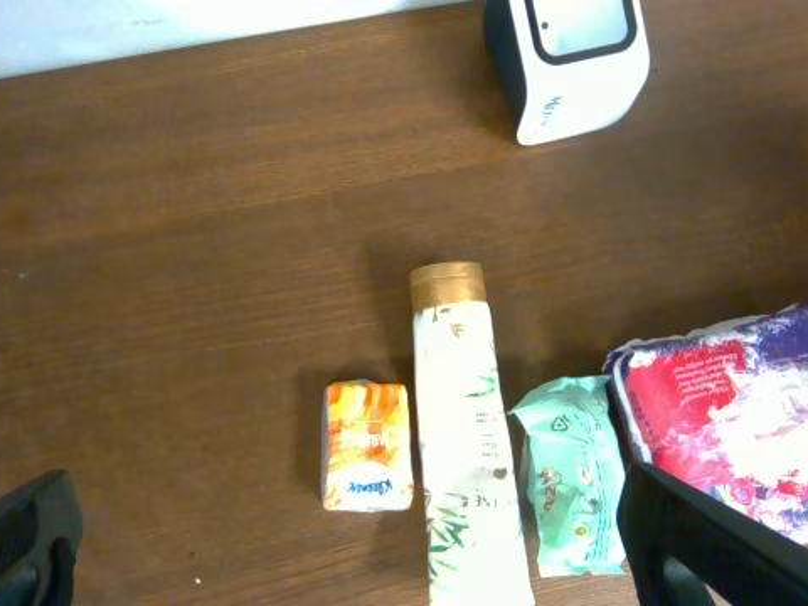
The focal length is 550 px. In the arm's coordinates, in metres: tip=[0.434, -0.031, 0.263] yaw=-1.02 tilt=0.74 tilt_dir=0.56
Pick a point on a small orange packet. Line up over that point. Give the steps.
Small orange packet: at (369, 482)
Where the gripper would land: (352, 475)
Error right in the picture ≈ 0.011 m
Error up in the picture ≈ -0.005 m
Picture right, in the arm's axes = (cos(yaw), sin(yaw)) = (cos(-1.02), sin(-1.02)) = (0.523, -0.852)
Picture up, in the arm's axes = (-sin(yaw), cos(yaw)) = (0.852, 0.523)
Move = error right × picture right + error up × picture up = 0.011 × (0.523, -0.852) + (-0.005) × (0.852, 0.523) = (0.001, -0.012) m
Target = tip + move = (0.434, -0.031) + (0.001, -0.012) = (0.435, -0.043) m
Length of the move = √(0.001² + (-0.012)²) = 0.012 m
Lined up before the move (within 0.02 m)? 0.012 < 0.02, so yes
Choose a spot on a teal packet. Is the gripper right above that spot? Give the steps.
Teal packet: at (571, 477)
Where the gripper would land: (352, 475)
Error right in the picture ≈ 0.127 m
Error up in the picture ≈ 0.001 m
Picture right, in the arm's axes = (cos(yaw), sin(yaw)) = (cos(-1.02), sin(-1.02)) = (0.523, -0.852)
Picture up, in the arm's axes = (-sin(yaw), cos(yaw)) = (0.852, 0.523)
Move = error right × picture right + error up × picture up = 0.127 × (0.523, -0.852) + 0.001 × (0.852, 0.523) = (0.067, -0.108) m
Target = tip + move = (0.434, -0.031) + (0.067, -0.108) = (0.501, -0.139) m
Length of the move = √(0.067² + (-0.108)²) = 0.127 m
Lined up (within 0.02 m)? 0.127 ≥ 0.02, so no
